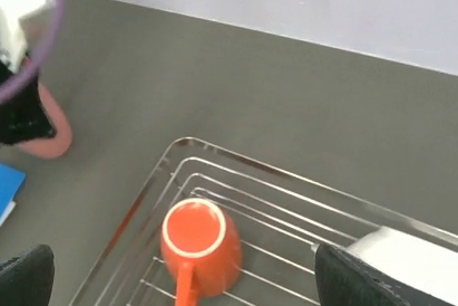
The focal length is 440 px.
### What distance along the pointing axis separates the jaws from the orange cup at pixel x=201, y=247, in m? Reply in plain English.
Along the tool axis, the orange cup at pixel x=201, y=247 sits beyond the tool tip by 0.132 m.

